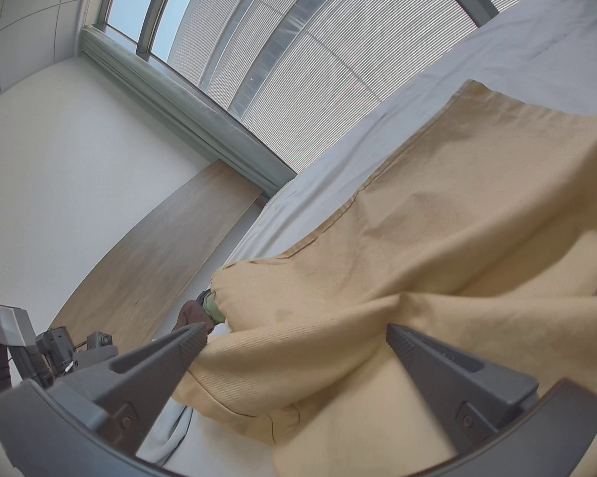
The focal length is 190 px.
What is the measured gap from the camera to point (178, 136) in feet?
3.827

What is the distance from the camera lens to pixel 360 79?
82.8 cm

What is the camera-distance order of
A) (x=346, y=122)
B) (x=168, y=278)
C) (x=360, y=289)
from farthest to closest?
(x=346, y=122) > (x=168, y=278) > (x=360, y=289)

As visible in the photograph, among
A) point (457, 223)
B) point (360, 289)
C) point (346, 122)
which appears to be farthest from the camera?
point (346, 122)

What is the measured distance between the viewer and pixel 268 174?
1202 mm

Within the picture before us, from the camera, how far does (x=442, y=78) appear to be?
0.298m

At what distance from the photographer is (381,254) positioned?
144 millimetres

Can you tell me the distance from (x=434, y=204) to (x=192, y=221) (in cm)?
110.2

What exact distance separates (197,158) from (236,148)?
33.0cm

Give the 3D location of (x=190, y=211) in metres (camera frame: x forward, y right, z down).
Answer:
(1.000, -0.608, -0.146)

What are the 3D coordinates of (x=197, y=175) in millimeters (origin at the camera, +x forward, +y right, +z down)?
(1121, -645, -400)

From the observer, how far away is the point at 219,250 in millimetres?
1037

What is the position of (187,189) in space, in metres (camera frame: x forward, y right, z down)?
(1.046, -0.665, -0.290)

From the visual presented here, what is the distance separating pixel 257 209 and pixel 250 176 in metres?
0.231

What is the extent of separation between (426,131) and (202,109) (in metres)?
1.276

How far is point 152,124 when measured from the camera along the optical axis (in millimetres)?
1065

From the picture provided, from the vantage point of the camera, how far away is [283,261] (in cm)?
30.6

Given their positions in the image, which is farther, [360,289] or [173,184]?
[173,184]

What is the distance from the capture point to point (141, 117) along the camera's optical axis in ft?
3.367

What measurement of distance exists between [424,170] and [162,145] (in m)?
1.507

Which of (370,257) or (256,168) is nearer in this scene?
(370,257)

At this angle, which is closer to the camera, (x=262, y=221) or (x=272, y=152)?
(x=262, y=221)

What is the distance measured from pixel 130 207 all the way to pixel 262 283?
3.534 feet
